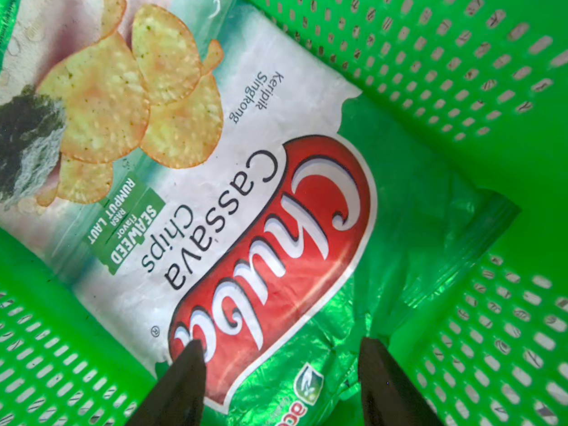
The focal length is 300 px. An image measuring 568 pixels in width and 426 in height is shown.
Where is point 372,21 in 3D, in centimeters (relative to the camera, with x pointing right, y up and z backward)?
(3.4, 6.8, -11.1)

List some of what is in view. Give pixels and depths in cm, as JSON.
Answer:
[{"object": "green-white Chuba bag", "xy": [209, 181], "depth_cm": 15.7}]

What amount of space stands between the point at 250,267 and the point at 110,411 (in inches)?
3.68

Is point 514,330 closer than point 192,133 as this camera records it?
Yes

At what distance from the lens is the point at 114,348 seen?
0.570 feet

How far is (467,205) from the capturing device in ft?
0.453

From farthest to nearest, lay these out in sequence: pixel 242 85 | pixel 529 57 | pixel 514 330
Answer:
pixel 242 85
pixel 514 330
pixel 529 57

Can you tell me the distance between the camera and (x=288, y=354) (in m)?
0.150

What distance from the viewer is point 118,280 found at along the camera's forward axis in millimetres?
169

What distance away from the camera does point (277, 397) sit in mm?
153

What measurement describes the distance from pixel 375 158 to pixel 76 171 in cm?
15.5

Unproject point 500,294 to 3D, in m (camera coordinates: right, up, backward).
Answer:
(0.093, -0.032, -0.134)

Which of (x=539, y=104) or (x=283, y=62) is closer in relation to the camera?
(x=539, y=104)

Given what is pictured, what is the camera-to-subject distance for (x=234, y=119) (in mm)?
150

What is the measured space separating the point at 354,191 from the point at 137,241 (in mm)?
116

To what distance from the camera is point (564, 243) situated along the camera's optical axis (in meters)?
0.118

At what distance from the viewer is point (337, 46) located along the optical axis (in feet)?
0.429

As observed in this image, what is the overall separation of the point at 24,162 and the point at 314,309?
0.555ft
